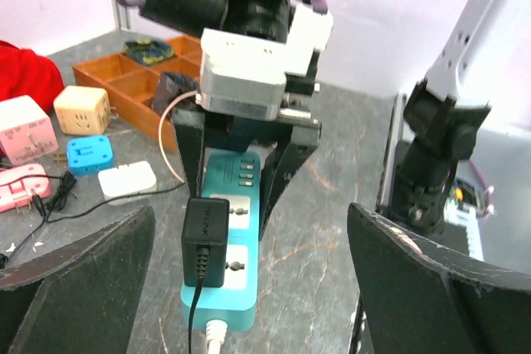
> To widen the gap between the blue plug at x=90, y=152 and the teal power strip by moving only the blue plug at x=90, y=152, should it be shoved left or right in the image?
left
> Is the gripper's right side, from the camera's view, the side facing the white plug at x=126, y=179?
no
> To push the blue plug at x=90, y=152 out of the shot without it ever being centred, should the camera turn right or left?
right
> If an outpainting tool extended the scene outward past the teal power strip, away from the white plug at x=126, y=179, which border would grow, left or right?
right
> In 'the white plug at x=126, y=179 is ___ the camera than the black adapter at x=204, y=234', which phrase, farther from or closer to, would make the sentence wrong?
closer to
